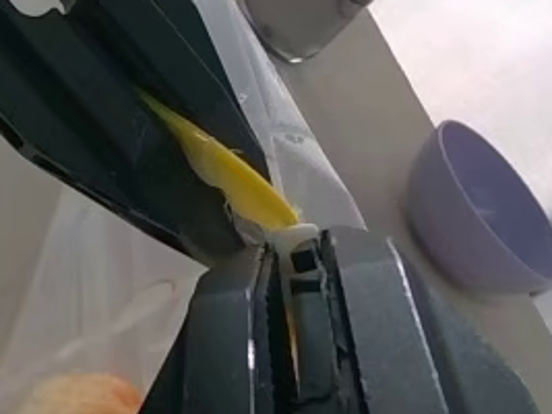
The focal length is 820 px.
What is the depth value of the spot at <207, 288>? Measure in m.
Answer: about 0.082 m
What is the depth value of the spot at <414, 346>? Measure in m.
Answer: about 0.070 m
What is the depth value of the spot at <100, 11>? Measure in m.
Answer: about 0.130 m
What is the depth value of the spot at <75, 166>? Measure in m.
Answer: about 0.133 m
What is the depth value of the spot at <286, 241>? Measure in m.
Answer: about 0.098 m
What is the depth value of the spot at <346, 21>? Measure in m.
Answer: about 0.590 m
